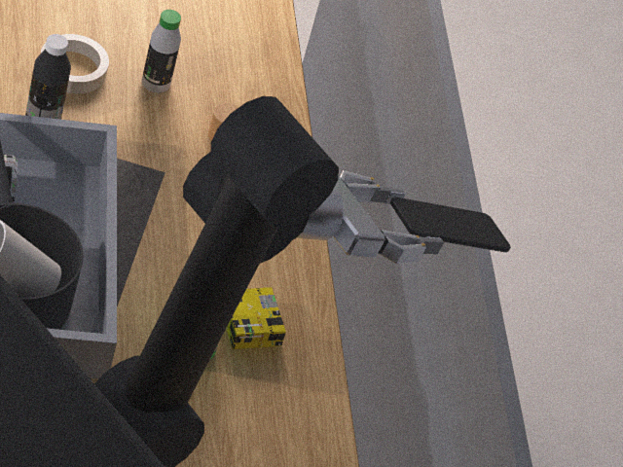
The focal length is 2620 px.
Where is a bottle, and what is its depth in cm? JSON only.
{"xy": [163, 53], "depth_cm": 377.4}
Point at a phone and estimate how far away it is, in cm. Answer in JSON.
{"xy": [450, 224], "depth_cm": 327.7}
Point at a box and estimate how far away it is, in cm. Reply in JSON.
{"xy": [256, 321], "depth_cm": 352.2}
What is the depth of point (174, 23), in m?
3.743
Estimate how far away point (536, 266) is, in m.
4.887
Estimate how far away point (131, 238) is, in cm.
362.2
